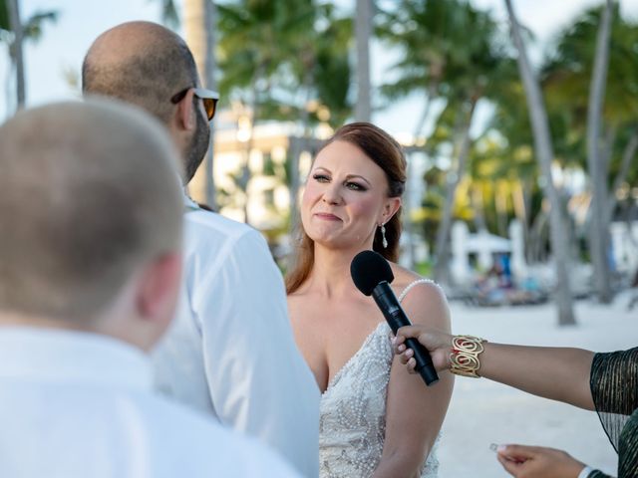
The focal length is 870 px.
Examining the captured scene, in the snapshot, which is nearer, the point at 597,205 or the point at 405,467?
the point at 405,467

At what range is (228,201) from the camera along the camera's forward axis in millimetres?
47688

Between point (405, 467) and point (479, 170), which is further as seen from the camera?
point (479, 170)

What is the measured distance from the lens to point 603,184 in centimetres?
3234

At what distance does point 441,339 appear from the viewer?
2.85 metres

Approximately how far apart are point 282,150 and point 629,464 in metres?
75.1

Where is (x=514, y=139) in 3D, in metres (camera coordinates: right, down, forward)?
(11.52, -5.83, 51.03)

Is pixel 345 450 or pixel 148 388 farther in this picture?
pixel 345 450

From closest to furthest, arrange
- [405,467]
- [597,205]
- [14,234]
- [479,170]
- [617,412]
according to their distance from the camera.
[14,234] < [617,412] < [405,467] < [597,205] < [479,170]

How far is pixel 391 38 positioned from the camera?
38.3 meters

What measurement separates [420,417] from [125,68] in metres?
1.69

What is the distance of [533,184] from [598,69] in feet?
152

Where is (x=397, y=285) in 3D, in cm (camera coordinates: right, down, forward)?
(31, 18, 340)

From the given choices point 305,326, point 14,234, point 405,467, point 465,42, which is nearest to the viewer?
point 14,234

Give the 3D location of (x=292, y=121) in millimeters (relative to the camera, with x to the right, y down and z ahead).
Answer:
(-1493, -6620, 49031)

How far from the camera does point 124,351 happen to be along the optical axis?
980mm

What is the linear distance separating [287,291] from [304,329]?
365 mm

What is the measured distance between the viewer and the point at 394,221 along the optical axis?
387cm

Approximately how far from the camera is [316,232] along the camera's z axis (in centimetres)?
354

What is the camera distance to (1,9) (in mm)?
31328

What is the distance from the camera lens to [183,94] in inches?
77.8

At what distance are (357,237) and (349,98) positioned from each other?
43076 millimetres

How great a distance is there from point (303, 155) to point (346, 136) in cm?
6338
